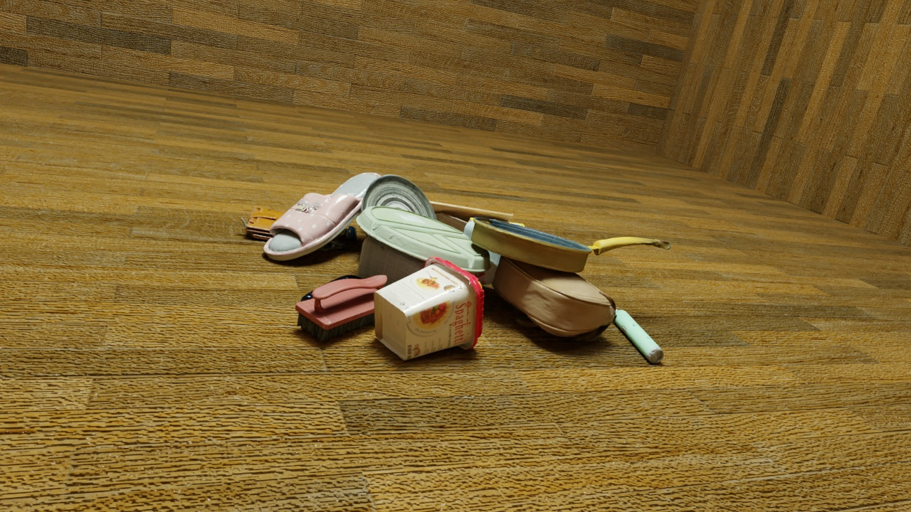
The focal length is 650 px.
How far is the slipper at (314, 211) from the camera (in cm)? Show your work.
Edge pixels: (269, 259), (373, 172)
True span parallel to the image plane ~ 24.1 cm
Span in pixels = sqrt((373 - 269)**2 + (259 - 172)**2) = 136 px
Depth = focal length * true span / span in pixels = 650 * 24.1 / 136 = 115.2 cm
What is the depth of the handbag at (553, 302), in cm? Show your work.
Edge pixels: (492, 283), (615, 312)
True span parallel to the image plane ~ 20.3 cm
Span in pixels = sqrt((615 - 492)**2 + (312 - 283)**2) = 126 px
Depth = focal length * true span / span in pixels = 650 * 20.3 / 126 = 104.7 cm
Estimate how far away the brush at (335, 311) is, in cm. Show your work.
Edge pixels: (296, 310), (386, 278)
True span parallel to the image plane ~ 13.4 cm
Span in pixels = sqrt((386 - 296)**2 + (310 - 278)**2) = 96 px
Depth = focal length * true span / span in pixels = 650 * 13.4 / 96 = 90.7 cm
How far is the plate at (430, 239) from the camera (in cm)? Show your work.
Edge pixels: (356, 218), (486, 257)
True span parallel to the image plane ~ 22.0 cm
Span in pixels = sqrt((486 - 356)**2 + (257 - 218)**2) = 136 px
Depth = focal length * true span / span in pixels = 650 * 22.0 / 136 = 105.1 cm
